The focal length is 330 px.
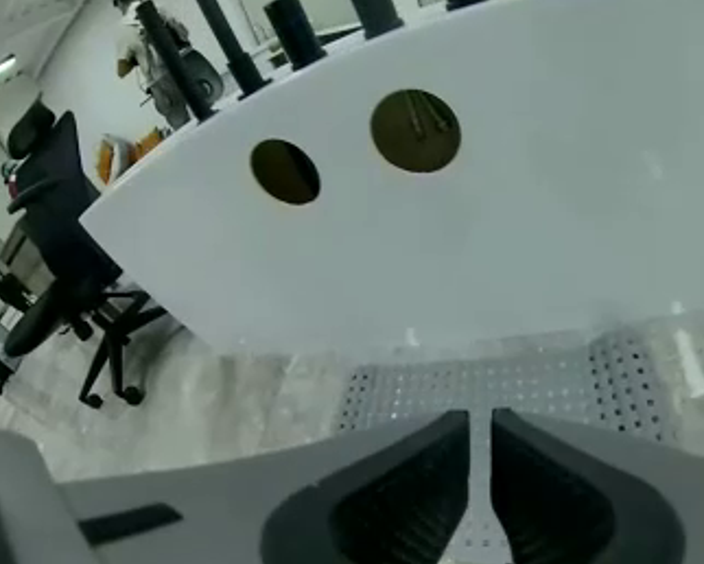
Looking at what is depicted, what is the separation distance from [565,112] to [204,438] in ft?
3.56

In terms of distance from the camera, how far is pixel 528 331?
560 millimetres

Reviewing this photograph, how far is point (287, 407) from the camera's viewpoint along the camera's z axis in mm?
815

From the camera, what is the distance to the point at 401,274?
1.792 ft

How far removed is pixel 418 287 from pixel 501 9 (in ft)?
1.40

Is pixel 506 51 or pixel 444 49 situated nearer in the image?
pixel 506 51

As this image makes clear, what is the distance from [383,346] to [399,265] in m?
0.27

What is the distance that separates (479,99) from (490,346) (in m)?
0.47

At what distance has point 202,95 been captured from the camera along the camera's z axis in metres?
0.46

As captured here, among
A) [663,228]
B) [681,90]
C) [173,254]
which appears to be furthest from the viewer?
[173,254]

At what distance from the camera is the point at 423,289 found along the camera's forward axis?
558 mm

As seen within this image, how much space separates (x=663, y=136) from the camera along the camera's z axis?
230 millimetres

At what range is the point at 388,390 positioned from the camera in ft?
2.26

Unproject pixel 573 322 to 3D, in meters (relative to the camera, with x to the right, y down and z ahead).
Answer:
(0.392, 0.083, 0.505)

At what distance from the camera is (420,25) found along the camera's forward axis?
26.7 cm

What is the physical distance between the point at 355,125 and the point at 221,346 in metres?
0.86

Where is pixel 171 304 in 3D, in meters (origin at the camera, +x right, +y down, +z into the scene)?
(-0.500, 0.066, 0.942)

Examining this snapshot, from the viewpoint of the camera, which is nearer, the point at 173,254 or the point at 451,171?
the point at 451,171

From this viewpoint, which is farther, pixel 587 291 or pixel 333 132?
pixel 587 291

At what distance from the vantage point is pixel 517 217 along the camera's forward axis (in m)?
0.39

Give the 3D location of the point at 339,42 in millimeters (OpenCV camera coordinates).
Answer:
(-33, -283, 356)

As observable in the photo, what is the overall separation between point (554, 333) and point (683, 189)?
0.36 m

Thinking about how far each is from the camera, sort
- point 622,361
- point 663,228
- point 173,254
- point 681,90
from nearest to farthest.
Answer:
point 681,90 < point 663,228 < point 622,361 < point 173,254
